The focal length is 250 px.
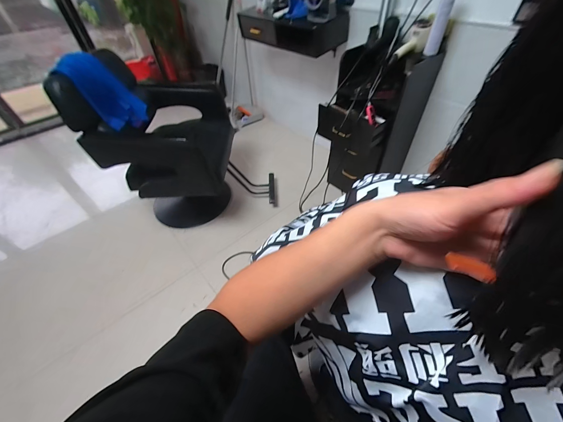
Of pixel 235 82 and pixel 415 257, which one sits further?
pixel 235 82

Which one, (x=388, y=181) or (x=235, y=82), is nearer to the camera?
(x=388, y=181)

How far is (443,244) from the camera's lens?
8.20 inches

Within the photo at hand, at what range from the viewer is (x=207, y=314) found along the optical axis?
293 mm

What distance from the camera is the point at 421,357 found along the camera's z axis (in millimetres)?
256

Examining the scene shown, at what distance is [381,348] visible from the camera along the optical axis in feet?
0.893

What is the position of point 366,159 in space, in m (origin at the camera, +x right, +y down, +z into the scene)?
(0.416, -0.255, 1.220)

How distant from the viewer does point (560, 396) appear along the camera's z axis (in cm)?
19.7

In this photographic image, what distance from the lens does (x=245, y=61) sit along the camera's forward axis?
2.022 metres

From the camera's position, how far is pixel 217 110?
1.431 metres

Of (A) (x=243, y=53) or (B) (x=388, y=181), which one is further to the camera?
(A) (x=243, y=53)

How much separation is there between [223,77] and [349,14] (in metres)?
1.473

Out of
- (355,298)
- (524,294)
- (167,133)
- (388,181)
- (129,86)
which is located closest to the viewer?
(524,294)

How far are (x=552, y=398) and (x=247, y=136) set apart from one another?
88.24 inches

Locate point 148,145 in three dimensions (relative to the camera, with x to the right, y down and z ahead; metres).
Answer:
(-0.734, -0.365, 1.372)

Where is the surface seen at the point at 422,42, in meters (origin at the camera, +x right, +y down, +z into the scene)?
(0.571, -0.683, 1.004)

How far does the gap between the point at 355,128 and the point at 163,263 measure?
3.968ft

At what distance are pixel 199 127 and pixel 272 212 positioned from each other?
633 millimetres

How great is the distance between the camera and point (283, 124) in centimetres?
221.4

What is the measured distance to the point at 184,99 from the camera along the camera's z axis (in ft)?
4.619

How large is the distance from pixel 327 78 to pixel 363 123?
47.77 inches

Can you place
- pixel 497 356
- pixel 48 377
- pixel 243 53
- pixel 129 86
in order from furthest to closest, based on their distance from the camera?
pixel 243 53 → pixel 129 86 → pixel 48 377 → pixel 497 356

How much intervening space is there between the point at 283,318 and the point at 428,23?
1.237 m
